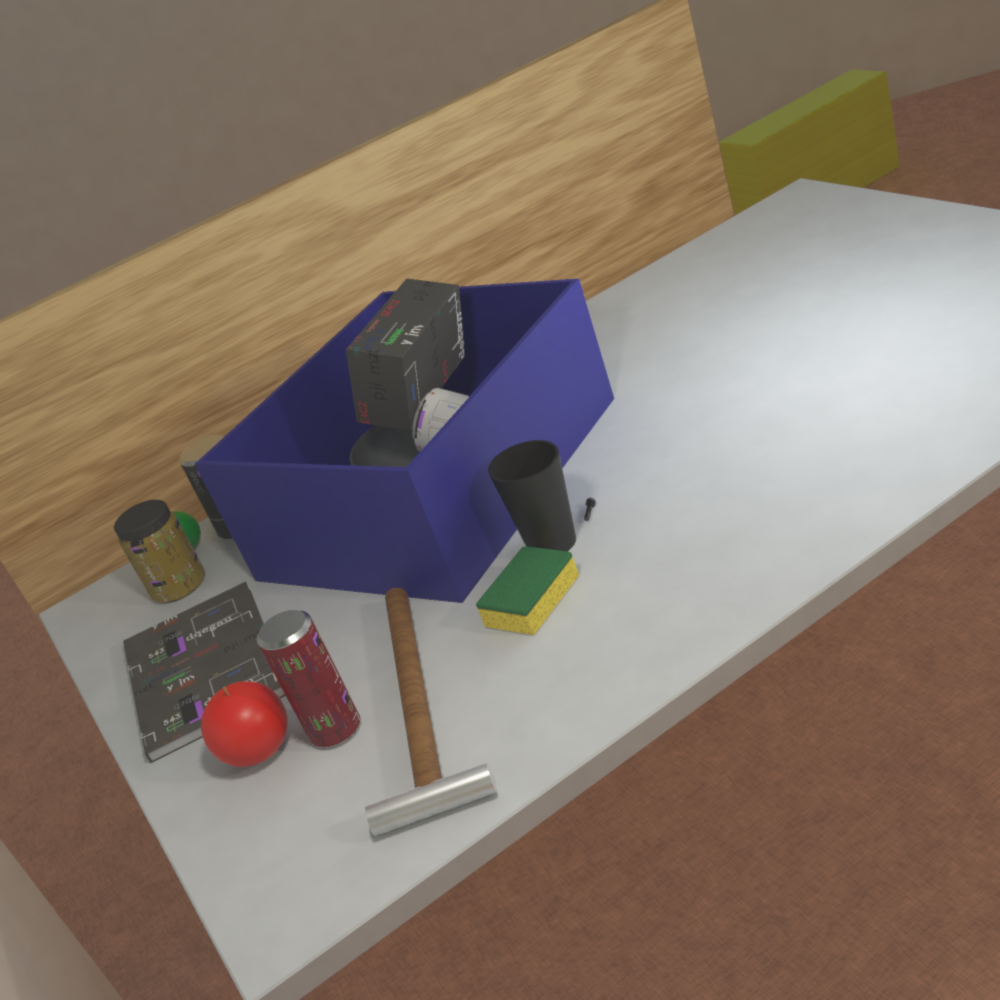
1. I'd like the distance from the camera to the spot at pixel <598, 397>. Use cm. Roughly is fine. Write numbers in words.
one hundred fifty-two centimetres
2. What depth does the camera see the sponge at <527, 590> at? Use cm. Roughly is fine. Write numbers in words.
one hundred twenty-two centimetres
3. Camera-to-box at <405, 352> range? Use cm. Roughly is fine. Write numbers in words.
one hundred thirty-four centimetres
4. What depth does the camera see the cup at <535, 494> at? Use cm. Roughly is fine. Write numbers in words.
one hundred twenty-six centimetres
